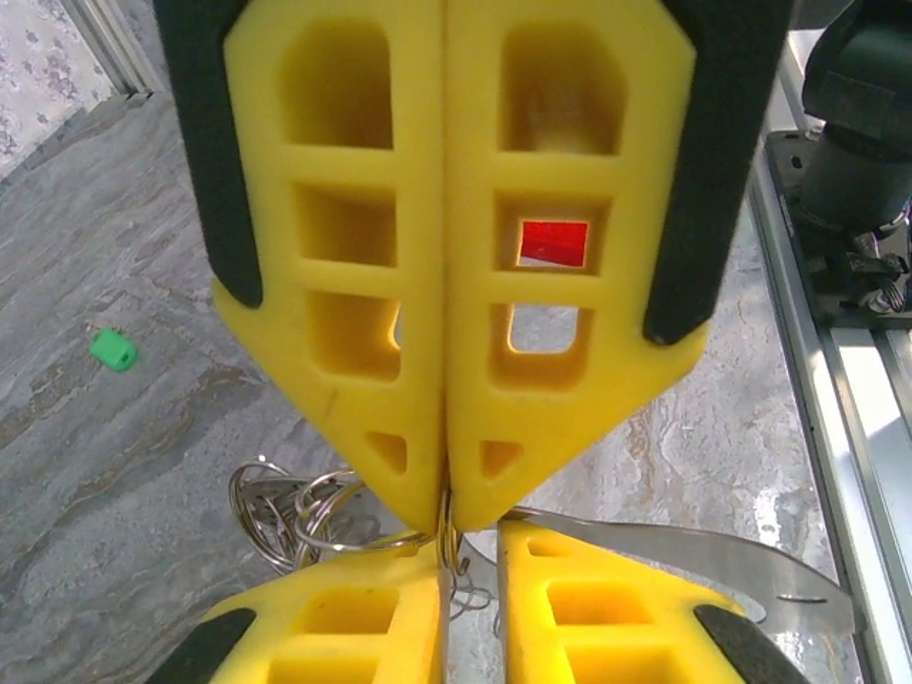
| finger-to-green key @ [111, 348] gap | 397 mm |
